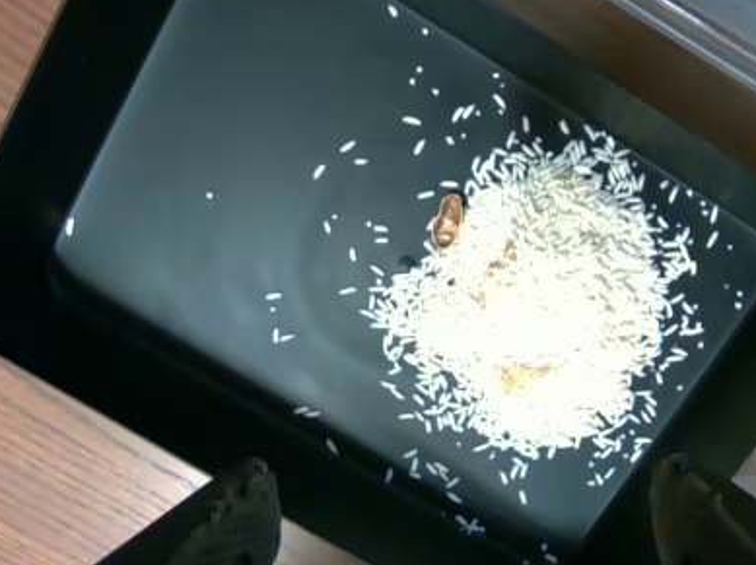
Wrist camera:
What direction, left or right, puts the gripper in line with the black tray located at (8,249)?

left

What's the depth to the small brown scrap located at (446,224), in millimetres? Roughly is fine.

Roughly 243 mm from the viewpoint.

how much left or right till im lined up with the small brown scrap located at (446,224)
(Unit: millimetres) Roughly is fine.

5 mm to the left, roughly.

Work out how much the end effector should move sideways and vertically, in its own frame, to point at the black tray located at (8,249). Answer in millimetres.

Shift 167 mm to the left and 24 mm down.

